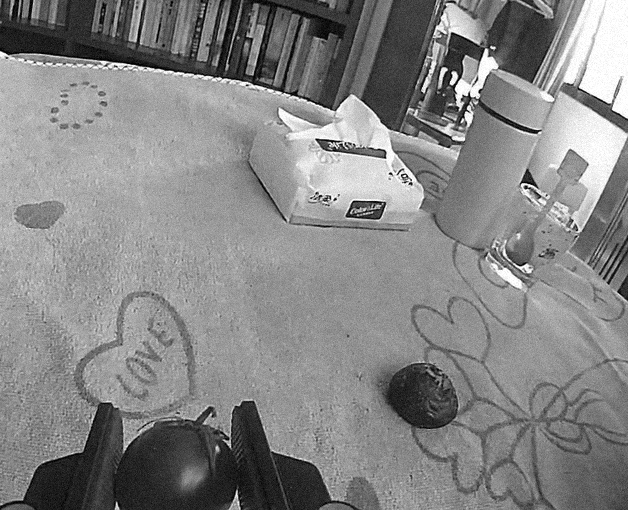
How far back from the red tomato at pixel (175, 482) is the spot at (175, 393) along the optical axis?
13.1 centimetres.

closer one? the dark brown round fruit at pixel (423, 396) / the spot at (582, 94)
The dark brown round fruit at pixel (423, 396).

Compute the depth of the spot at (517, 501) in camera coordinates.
25.1 centimetres.

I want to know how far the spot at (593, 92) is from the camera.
358.2 centimetres.

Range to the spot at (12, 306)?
22.4 centimetres.

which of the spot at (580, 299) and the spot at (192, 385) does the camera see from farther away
The spot at (580, 299).

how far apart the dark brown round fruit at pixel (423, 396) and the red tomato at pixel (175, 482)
19.2 centimetres.

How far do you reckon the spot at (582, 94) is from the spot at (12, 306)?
444.3 centimetres.

